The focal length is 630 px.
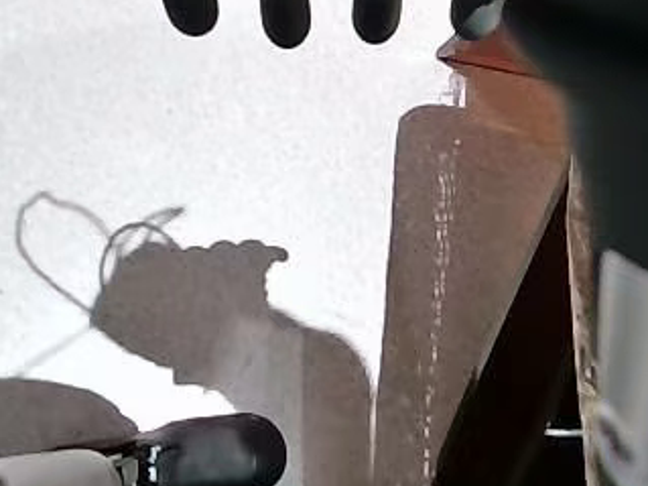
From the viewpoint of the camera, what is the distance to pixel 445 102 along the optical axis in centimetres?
62.5

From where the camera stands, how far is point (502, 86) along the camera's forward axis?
645 mm

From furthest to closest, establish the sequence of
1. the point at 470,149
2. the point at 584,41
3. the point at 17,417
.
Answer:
the point at 470,149 > the point at 17,417 > the point at 584,41

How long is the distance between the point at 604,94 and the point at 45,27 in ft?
1.930

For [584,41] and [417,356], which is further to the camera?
[417,356]

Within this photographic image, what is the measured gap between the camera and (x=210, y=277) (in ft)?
1.788

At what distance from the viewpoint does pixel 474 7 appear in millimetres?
169

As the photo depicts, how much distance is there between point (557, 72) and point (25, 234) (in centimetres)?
52.7

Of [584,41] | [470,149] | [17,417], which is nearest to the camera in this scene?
[584,41]

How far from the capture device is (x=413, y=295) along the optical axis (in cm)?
57.8

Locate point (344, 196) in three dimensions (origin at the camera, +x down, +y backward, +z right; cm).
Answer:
(-4.4, -58.3, 1.9)

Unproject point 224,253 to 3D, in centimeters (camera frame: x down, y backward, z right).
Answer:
(0.8, -55.1, -8.7)

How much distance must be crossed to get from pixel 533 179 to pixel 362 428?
0.947 feet

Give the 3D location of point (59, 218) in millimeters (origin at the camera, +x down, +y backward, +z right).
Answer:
(-21, -526, -222)

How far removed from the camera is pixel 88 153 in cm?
54.0

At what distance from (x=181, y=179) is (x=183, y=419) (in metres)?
0.201

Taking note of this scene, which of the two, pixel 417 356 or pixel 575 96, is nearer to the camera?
pixel 575 96

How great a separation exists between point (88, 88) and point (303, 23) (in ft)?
1.368

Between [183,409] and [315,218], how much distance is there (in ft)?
0.647

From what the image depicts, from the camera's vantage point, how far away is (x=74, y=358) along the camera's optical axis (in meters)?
0.511

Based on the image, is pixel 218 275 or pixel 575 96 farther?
pixel 218 275

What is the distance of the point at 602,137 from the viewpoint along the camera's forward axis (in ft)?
0.217

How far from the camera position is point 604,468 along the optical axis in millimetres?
104
